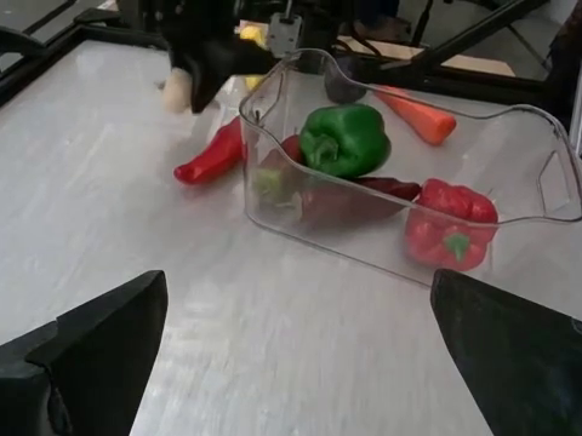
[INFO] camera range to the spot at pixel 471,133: 0.543 m
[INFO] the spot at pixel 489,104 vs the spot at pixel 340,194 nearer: the spot at pixel 340,194
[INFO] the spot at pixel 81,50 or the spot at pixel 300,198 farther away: the spot at pixel 81,50
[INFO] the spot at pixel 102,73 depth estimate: 0.521 m
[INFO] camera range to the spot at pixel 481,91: 0.612 m
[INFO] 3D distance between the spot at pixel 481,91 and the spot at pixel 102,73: 0.553 m
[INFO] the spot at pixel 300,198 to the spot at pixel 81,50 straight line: 0.456 m
